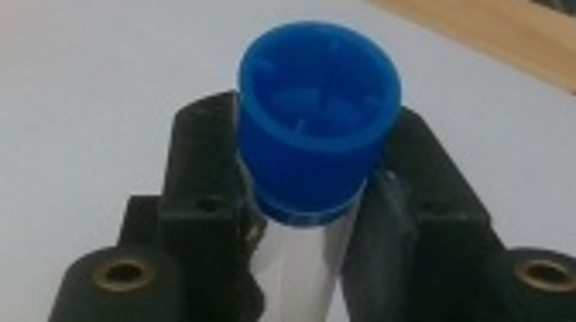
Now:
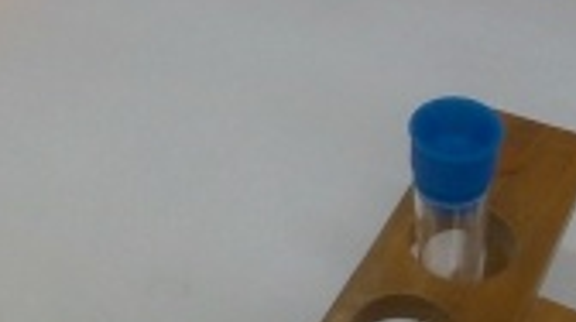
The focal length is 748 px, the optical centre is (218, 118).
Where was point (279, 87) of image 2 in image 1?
hidden
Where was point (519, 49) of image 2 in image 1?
[498, 140]
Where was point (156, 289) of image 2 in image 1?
out of view
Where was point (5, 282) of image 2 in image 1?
out of view
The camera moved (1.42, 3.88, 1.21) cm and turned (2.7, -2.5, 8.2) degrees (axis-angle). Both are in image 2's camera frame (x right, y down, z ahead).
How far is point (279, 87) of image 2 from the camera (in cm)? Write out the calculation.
In image 1: hidden, so can't triangulate
Depth: about 34.9 cm
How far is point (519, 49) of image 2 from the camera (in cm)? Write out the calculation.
In image 1: (498, 140)
Lens distortion: small
Corrected for the turn = (498, 140) rotated by (-2.7, 2.5, -8.2) degrees = (539, 133)
Disparity in y = 133 - 49 = 84 px
Pixels from centre = 133 - 118 = 15 px
Depth = (focal length * move down - pixels from centre * move ahead) / disparity = (748 * 3.88 - 15 * 1.21) / 84 = (2902.24 - 18.15) / 84 = 2884.09 / 84 = 34.3 cm
